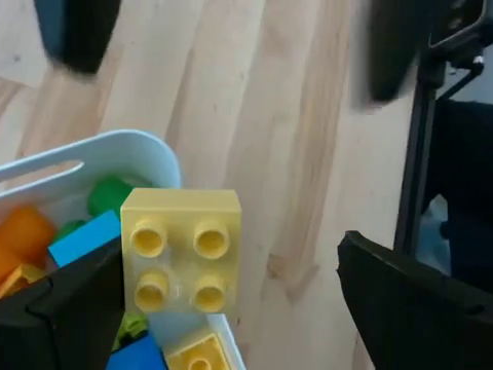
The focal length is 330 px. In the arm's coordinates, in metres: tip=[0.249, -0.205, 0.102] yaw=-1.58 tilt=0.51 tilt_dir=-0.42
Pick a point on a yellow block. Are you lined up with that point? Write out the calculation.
Yellow block: at (180, 252)
Spot straight below the gripper: (182, 236)
Offset right in the image ≈ -0.021 m
Offset up in the image ≈ 0.000 m
Image right, in the arm's axes = (cos(yaw), sin(yaw)) = (cos(-1.58), sin(-1.58)) = (-0.009, -1.000)
Image up, in the arm's axes = (-sin(yaw), cos(yaw)) = (1.000, -0.009)
Move = offset right * image right + offset up * image up = -0.021 * (-0.009, -1.000) + 0.000 * (1.000, -0.009) = (0.000, 0.021) m
Goal = tip + move = (0.249, -0.205) + (0.000, 0.021) = (0.249, -0.184) m
Length of the move = sqrt(0.000^2 + 0.021^2) = 0.021 m
Lined up (within 0.02 m)? 0.021 >= 0.02, so no
